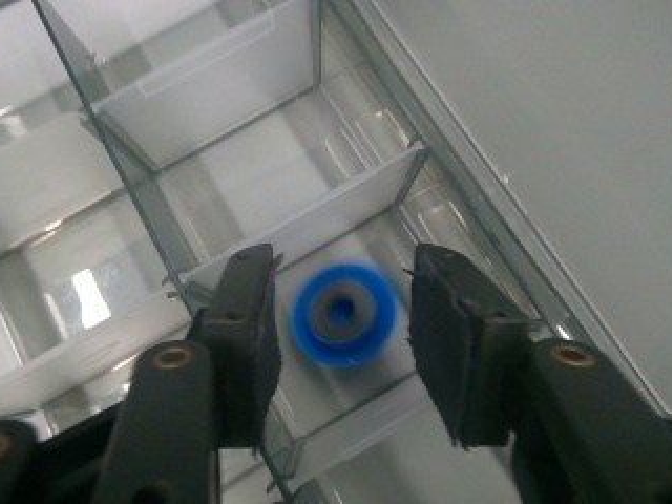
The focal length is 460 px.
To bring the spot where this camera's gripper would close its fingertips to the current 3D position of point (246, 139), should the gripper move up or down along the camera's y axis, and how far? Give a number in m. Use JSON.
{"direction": "up", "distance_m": 0.045}

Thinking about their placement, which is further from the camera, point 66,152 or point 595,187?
point 595,187

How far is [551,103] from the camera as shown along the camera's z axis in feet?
0.492

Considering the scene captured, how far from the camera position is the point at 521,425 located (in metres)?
0.069

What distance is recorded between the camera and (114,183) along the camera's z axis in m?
0.136

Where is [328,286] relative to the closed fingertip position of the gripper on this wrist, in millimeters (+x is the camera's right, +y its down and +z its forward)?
(-3, 1, 10)

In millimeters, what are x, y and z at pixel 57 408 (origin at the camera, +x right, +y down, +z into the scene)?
(-81, 46, 126)

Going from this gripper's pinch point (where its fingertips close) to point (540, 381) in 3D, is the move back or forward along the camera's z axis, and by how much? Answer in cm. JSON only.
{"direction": "back", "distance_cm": 4.9}

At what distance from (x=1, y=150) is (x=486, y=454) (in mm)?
146

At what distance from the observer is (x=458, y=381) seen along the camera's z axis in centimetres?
7.6

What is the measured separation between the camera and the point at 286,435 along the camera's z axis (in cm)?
12.7

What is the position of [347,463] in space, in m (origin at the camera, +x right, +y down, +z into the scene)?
(0.003, 0.059, 0.127)

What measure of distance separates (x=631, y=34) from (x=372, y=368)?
0.137 meters

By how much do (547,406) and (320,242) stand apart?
0.082 m

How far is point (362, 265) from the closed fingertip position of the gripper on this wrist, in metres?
0.026

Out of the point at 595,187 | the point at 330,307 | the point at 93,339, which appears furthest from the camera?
the point at 595,187

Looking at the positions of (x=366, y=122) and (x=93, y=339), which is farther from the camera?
(x=366, y=122)

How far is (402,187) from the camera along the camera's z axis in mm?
127

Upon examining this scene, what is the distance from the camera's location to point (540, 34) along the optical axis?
0.155m

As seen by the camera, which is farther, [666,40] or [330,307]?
[666,40]

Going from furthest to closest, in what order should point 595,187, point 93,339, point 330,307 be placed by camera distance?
point 595,187, point 330,307, point 93,339

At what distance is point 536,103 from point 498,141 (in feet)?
0.060

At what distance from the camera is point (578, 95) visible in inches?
5.94

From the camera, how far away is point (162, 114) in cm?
11.9

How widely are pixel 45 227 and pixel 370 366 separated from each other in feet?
0.358

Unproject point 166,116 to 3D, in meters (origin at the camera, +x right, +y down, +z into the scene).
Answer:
(-0.046, -0.037, 0.121)

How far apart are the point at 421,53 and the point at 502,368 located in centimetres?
11.5
